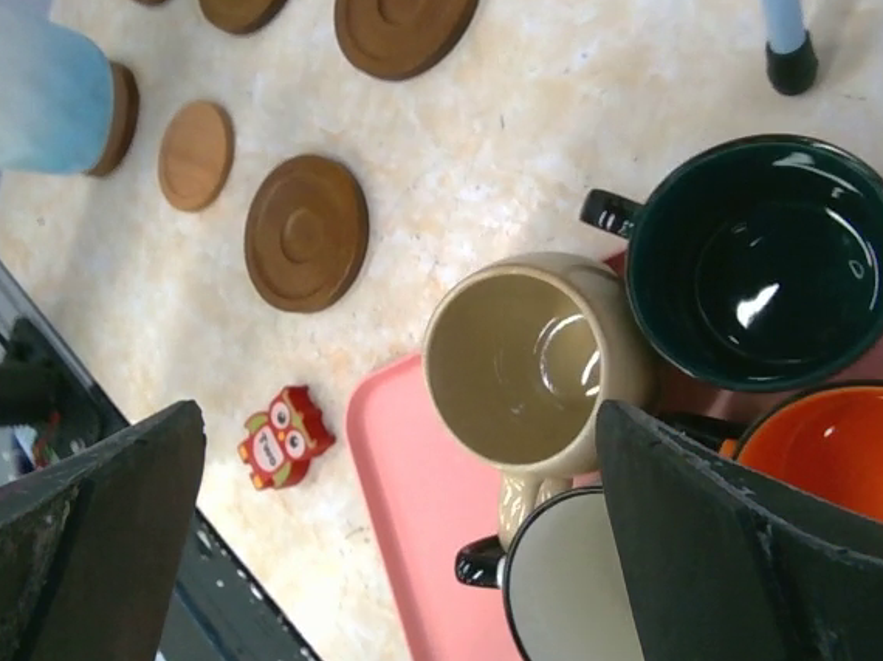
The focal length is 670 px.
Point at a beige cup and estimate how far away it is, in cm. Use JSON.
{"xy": [538, 349], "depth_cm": 31.8}
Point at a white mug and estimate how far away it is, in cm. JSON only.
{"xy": [555, 576], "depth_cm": 25.6}
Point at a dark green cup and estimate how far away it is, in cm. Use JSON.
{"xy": [770, 271], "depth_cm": 29.4}
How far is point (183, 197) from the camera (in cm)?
54.4
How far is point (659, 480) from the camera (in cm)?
11.1
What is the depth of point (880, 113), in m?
0.281
